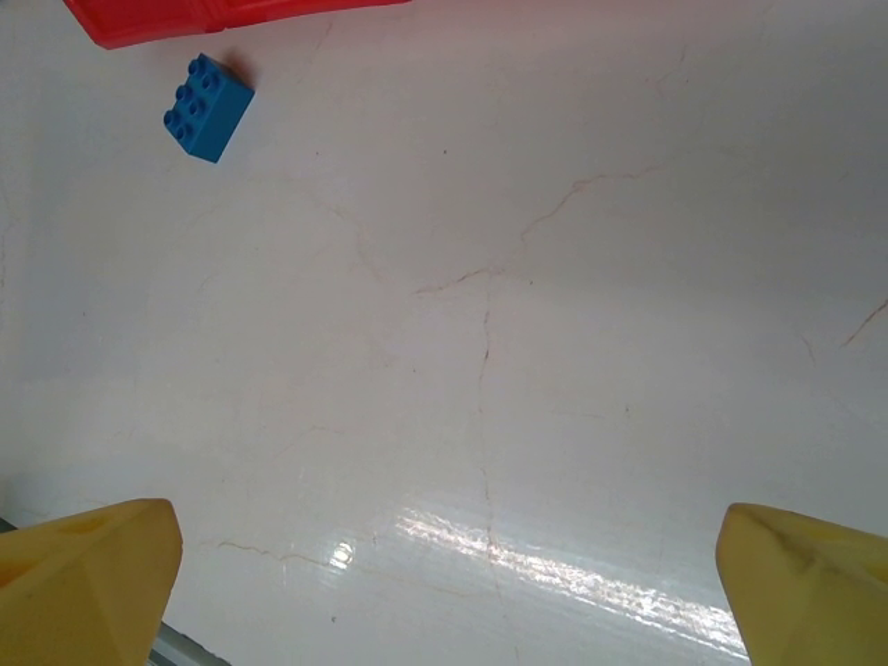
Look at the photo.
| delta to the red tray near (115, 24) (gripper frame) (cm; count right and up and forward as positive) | -19.3, +9.2, +28.8 |
